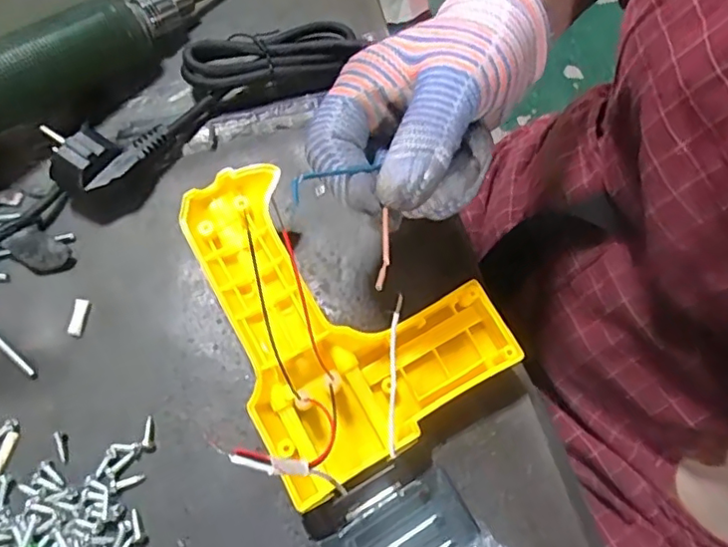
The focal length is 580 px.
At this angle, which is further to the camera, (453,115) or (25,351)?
(25,351)

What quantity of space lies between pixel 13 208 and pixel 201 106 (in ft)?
0.375

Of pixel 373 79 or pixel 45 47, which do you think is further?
pixel 45 47

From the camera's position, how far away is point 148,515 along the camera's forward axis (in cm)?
26.4

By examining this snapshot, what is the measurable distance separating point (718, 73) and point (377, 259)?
17.3cm

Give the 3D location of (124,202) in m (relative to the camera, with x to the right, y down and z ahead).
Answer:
(-0.129, -0.039, 0.319)

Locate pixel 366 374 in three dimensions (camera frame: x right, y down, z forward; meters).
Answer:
(0.002, 0.048, 0.277)

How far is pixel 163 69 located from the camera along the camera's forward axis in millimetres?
354

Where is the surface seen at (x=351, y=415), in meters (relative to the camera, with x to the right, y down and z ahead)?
(-0.006, 0.066, 0.273)

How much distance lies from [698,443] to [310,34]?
33.9 centimetres

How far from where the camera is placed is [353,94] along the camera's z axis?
0.758 ft

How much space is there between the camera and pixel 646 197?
10.27 inches

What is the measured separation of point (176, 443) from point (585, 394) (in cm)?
25.5

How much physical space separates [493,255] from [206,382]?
0.656 ft

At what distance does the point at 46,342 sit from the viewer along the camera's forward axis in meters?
0.292

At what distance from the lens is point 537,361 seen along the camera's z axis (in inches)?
15.64

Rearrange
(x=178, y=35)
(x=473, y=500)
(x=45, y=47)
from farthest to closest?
(x=178, y=35) → (x=45, y=47) → (x=473, y=500)

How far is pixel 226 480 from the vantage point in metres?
0.271

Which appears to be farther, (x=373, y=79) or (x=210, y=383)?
(x=210, y=383)

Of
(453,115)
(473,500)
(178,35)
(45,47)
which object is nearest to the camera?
(453,115)

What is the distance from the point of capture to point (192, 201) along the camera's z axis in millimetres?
281

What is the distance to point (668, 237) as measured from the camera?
0.258 m

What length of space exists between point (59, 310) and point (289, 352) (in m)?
0.122
